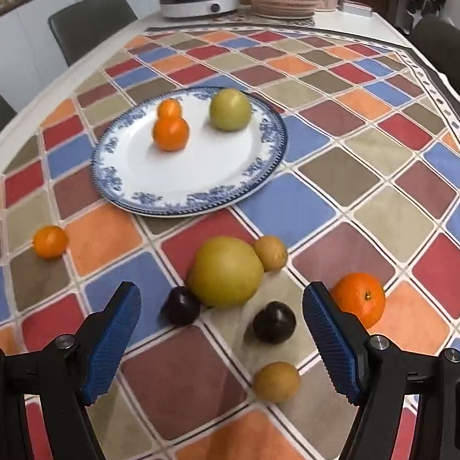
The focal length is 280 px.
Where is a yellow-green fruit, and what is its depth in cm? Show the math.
Pixel: (226, 274)
Edges: (214, 306), (238, 239)
Size in the image = √((238 − 214)² + (306 − 239)²) = 71 px
Real size ≈ 4.6 cm
Depth = focal length × real size ÷ size in the image = 280 × 4.6 ÷ 71 = 18.1 cm
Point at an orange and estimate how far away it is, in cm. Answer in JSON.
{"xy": [357, 293], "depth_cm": 16.1}
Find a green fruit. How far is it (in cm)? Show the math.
Pixel: (231, 110)
Edges: (209, 110), (251, 110)
Size in the image = 251 − 209 = 42 px
Real size ≈ 4.6 cm
Depth = focal length × real size ÷ size in the image = 280 × 4.6 ÷ 42 = 30.7 cm
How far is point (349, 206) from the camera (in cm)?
24.1
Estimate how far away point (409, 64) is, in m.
0.451
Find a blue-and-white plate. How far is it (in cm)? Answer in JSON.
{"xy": [221, 168], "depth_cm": 27.7}
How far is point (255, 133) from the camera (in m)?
0.303
